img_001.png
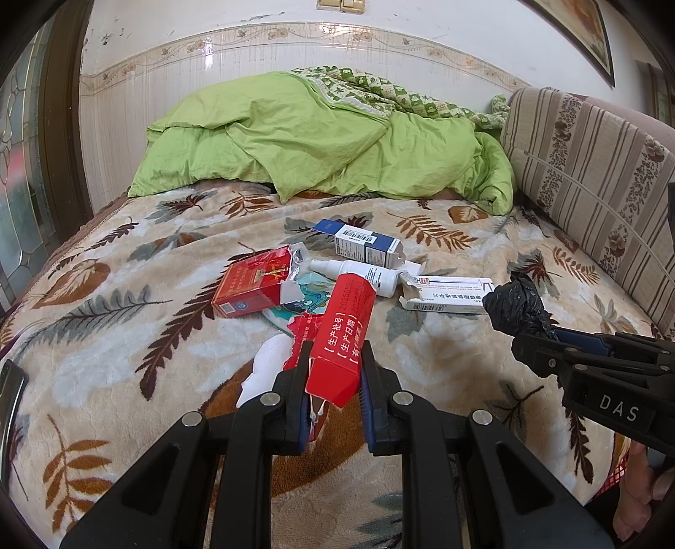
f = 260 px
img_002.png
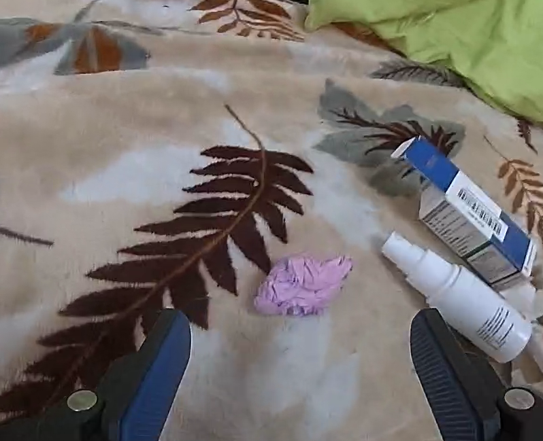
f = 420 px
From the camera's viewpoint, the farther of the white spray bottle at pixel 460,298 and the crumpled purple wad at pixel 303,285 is the white spray bottle.
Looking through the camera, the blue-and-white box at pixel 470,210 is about 23 centimetres away.
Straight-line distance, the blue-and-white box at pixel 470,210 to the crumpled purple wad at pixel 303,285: 12 centimetres.
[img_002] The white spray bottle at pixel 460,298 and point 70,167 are 20 centimetres apart.
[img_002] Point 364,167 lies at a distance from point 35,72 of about 21 centimetres.
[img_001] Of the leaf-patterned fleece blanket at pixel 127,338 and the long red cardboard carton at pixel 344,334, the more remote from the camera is the leaf-patterned fleece blanket.
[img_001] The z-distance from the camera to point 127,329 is 19 centimetres.
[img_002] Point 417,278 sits 21 centimetres from the camera.
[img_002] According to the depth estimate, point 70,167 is 18 centimetres from the camera.
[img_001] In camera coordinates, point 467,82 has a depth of 75 centimetres.
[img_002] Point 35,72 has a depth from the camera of 20 centimetres.
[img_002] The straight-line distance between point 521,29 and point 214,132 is 48 centimetres.
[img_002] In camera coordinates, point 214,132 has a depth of 23 centimetres.
